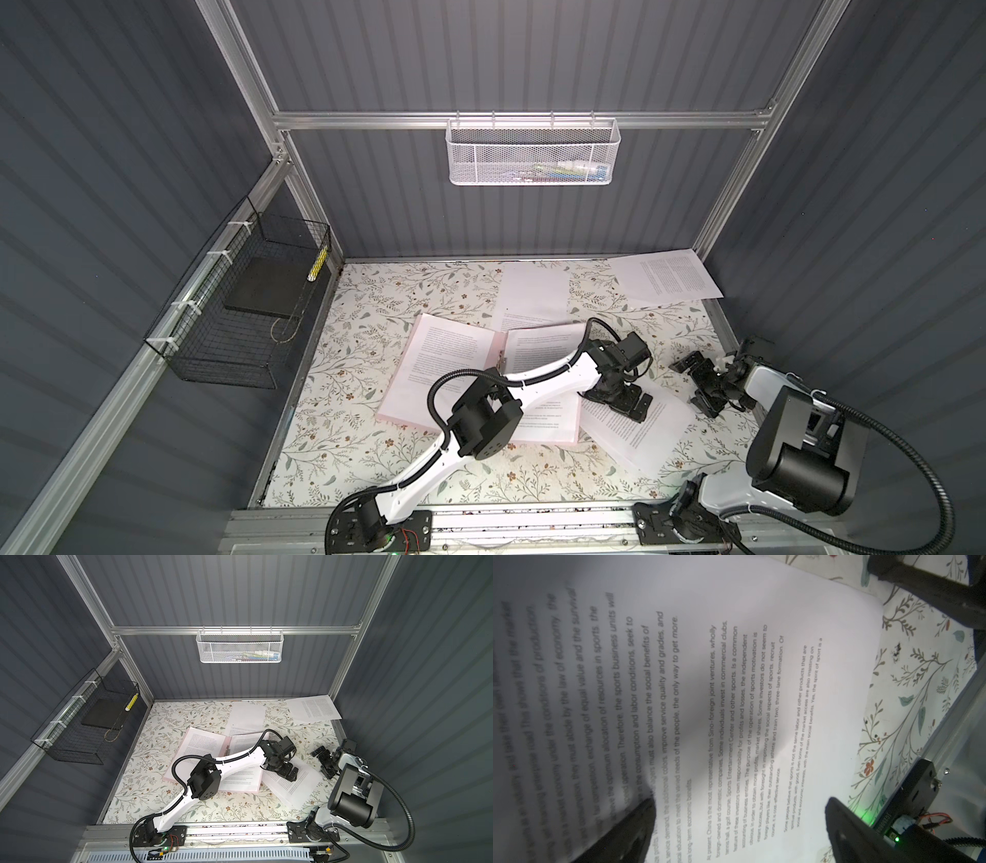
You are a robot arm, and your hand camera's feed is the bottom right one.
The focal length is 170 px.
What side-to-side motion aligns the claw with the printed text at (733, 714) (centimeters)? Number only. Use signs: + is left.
0.3
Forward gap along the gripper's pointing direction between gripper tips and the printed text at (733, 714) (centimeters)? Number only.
3.3
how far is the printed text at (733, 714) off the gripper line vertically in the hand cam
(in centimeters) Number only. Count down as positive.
-3.7
